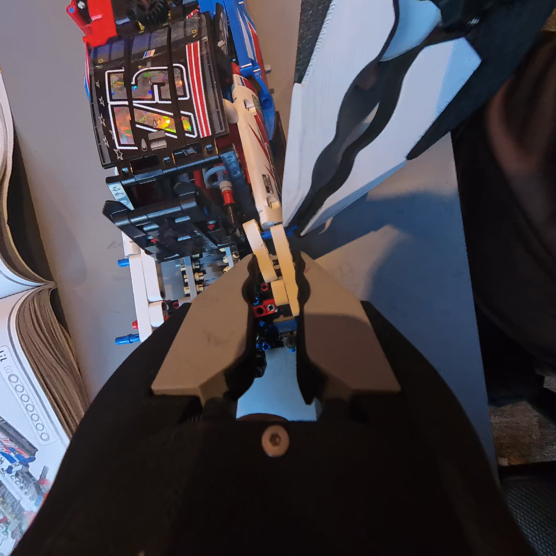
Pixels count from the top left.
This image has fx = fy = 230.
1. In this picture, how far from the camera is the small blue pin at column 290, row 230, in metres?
0.139 meters
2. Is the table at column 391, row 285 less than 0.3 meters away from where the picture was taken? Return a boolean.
True
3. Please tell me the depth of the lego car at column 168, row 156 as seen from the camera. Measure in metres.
0.119 meters
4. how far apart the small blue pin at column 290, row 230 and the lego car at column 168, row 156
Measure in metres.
0.074 meters
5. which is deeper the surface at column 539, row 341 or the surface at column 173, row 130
The surface at column 539, row 341
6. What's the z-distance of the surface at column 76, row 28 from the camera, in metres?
0.207 meters
